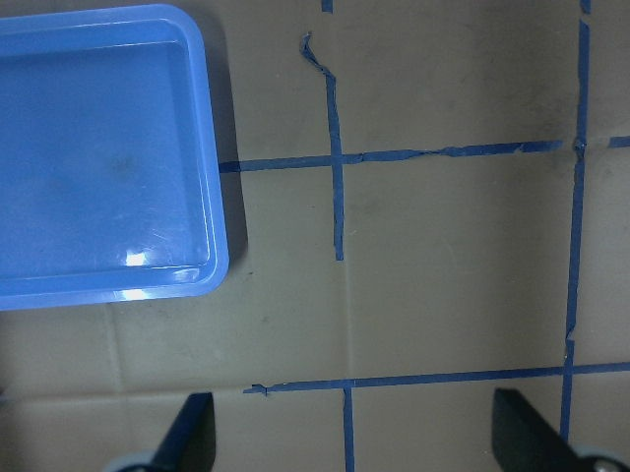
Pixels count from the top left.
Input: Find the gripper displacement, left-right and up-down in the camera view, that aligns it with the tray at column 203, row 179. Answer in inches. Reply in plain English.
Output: The sideways and vertical offset from the gripper's axis to the tray at column 203, row 179 is 4.8 inches to the left and 3.4 inches up.
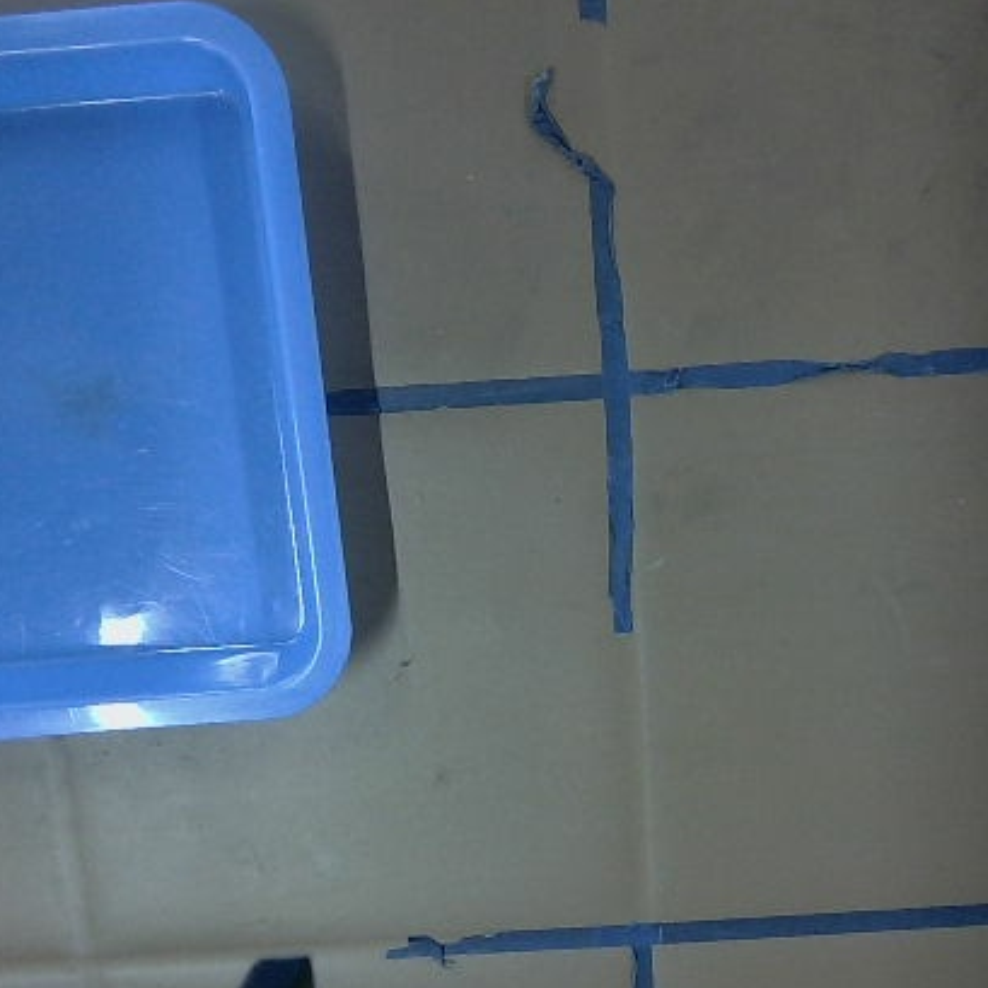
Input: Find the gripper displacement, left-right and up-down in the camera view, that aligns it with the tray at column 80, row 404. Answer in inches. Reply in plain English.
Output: The sideways and vertical offset from the gripper's axis to the tray at column 80, row 404 is 8.2 inches to the left and 3.9 inches up.
